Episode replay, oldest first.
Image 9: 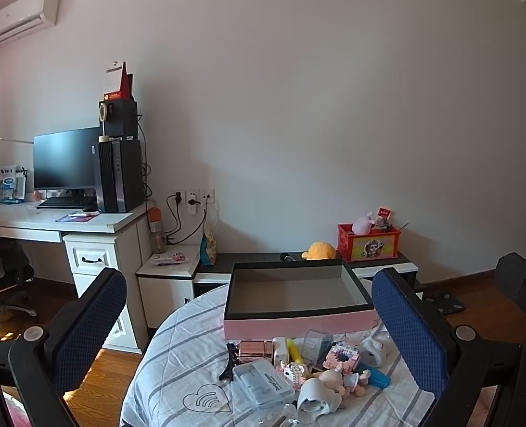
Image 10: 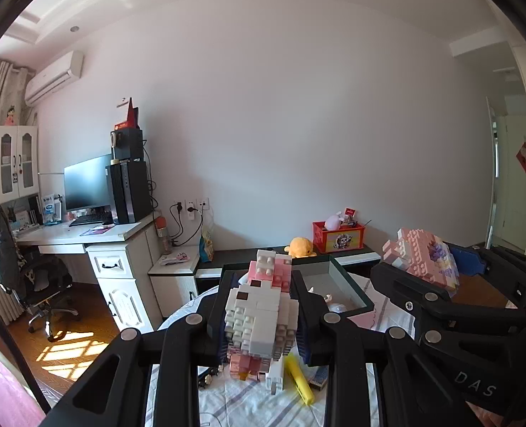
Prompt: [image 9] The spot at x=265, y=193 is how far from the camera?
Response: about 172cm

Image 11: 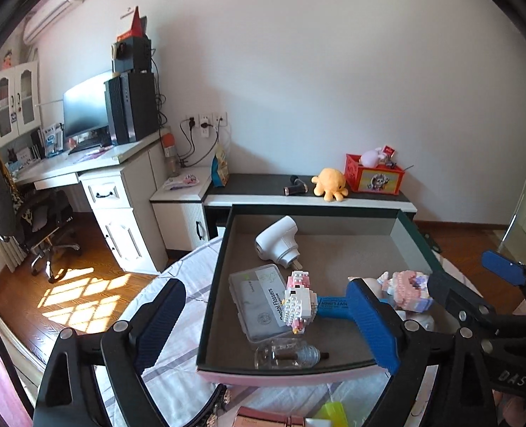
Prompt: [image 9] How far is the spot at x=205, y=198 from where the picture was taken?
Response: about 171cm

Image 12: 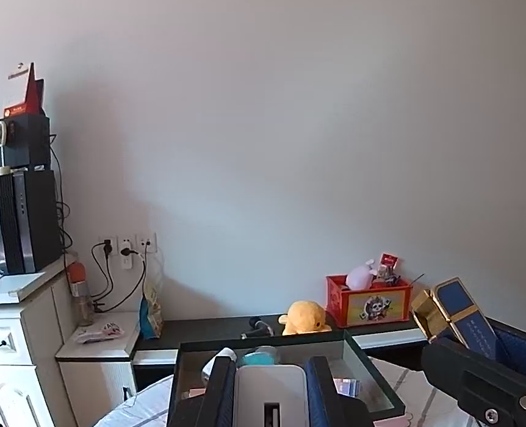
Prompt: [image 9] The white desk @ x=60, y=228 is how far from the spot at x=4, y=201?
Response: about 108cm

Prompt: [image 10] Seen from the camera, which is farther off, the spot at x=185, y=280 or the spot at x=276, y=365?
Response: the spot at x=185, y=280

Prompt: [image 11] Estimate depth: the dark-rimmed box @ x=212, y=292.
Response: about 20cm

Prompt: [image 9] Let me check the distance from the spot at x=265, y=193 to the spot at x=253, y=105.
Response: about 51cm

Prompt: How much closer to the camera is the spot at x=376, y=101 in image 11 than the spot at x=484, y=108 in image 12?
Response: 62cm

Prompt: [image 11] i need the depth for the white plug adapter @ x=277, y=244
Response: about 27cm

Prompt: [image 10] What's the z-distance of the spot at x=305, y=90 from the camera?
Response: about 140cm

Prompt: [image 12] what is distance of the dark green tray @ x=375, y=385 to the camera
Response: about 46cm

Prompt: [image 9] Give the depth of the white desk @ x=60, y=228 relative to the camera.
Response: about 118cm

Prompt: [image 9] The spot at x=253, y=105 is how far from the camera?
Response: about 161cm

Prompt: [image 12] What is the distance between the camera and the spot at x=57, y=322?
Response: about 121cm

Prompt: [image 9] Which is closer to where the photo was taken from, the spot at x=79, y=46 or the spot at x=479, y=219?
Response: the spot at x=79, y=46

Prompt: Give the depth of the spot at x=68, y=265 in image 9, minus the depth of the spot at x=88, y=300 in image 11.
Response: 91cm

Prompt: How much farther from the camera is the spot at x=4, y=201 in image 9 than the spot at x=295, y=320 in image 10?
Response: 153cm

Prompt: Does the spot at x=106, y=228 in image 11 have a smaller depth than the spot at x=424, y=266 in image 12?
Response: yep

